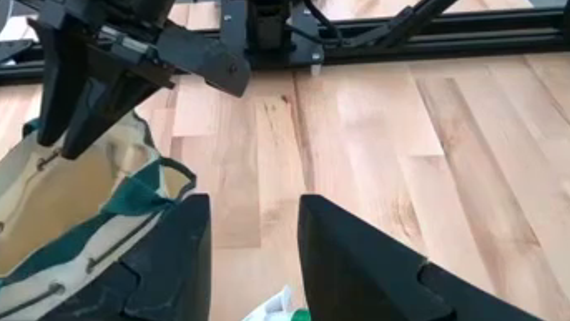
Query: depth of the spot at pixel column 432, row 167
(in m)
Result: 0.547
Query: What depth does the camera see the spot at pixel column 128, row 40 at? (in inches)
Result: 11.5
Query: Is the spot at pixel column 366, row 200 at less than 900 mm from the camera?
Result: yes
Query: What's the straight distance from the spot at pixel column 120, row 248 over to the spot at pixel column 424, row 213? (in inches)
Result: 11.2
